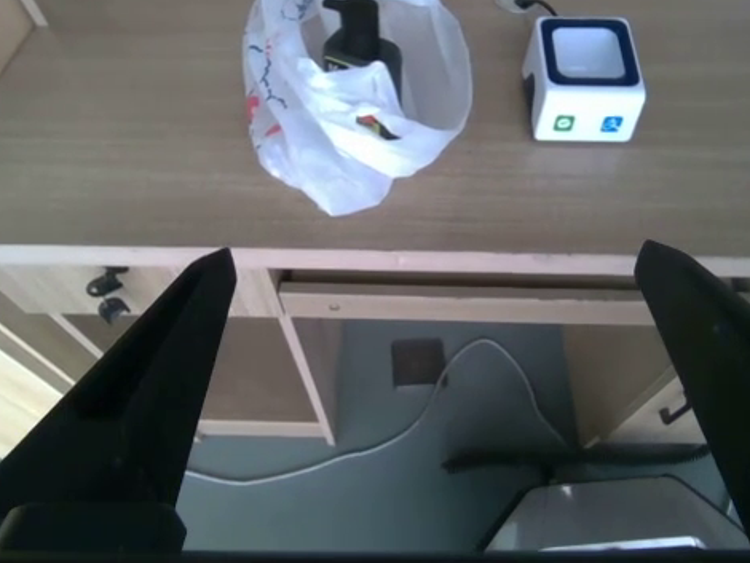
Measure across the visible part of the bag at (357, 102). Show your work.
True size ~ 20.9 cm
Edge pixels: (248, 102), (471, 102)
Size in the image = 471 - 248 = 223 px
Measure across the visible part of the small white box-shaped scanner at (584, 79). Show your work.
True size ~ 10.4 cm
Edge pixels: (524, 79), (642, 79)
Size in the image = 642 - 524 = 118 px
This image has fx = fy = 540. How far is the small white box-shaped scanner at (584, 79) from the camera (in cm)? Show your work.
Depth = focal length * true size / size in the image = 540 * 10.4 / 118 = 47.6 cm
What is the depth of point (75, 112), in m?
0.538
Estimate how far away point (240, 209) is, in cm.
46.3
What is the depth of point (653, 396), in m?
0.737
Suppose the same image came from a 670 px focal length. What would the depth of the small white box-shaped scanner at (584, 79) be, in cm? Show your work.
Depth = focal length * true size / size in the image = 670 * 10.4 / 118 = 59.1 cm
